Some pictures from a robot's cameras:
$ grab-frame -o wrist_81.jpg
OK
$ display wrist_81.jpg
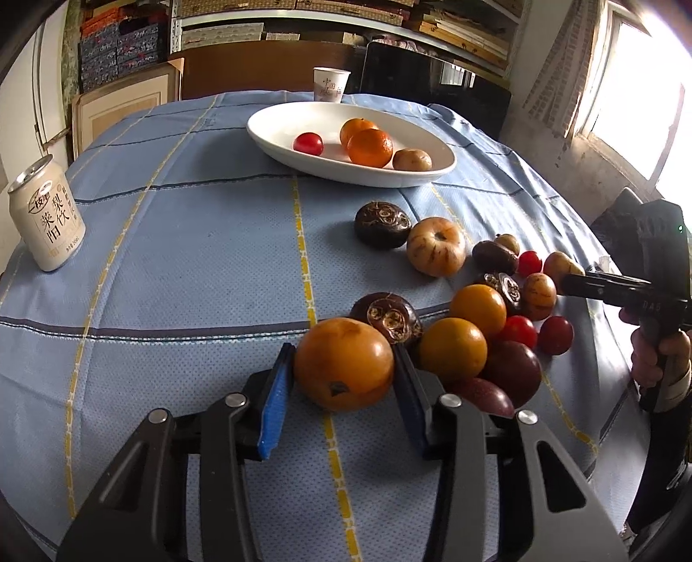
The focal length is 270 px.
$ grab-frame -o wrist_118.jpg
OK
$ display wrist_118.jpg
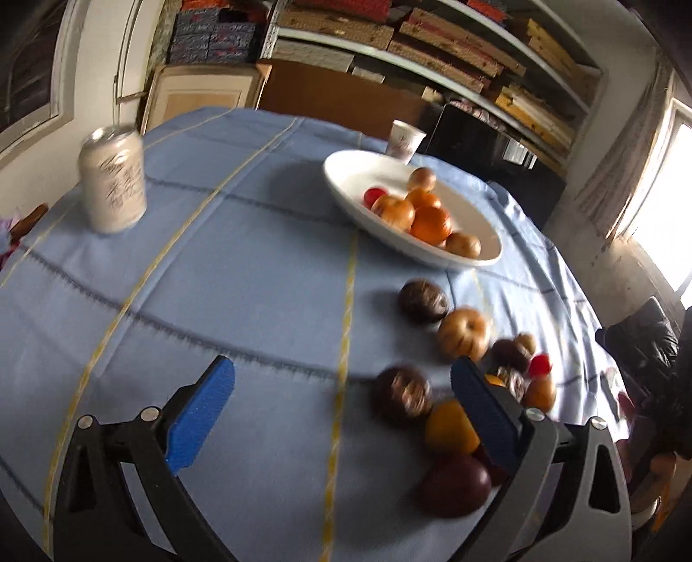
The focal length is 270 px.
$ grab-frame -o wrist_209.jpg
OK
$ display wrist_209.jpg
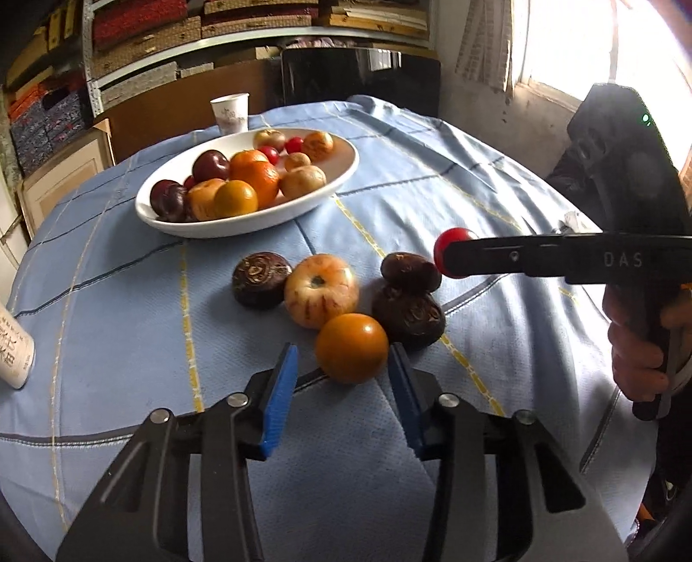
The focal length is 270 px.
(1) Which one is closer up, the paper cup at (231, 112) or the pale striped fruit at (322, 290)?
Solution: the pale striped fruit
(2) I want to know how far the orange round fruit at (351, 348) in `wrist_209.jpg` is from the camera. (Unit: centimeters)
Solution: around 12.0 centimetres
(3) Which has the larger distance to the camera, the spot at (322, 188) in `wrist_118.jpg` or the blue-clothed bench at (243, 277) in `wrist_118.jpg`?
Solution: the spot at (322, 188) in `wrist_118.jpg`
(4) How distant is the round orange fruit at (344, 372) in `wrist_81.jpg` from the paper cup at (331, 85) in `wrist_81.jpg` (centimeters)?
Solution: around 51.3 centimetres
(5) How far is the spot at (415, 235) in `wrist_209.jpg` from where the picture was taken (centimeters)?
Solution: around 23.1 centimetres
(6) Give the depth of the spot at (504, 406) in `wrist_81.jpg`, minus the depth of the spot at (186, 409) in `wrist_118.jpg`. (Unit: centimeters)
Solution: 2.7 centimetres
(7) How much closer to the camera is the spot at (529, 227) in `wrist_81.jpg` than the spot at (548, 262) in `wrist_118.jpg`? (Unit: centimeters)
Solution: 15.2 centimetres
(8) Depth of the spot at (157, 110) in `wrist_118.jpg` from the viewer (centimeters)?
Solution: around 90.1 centimetres
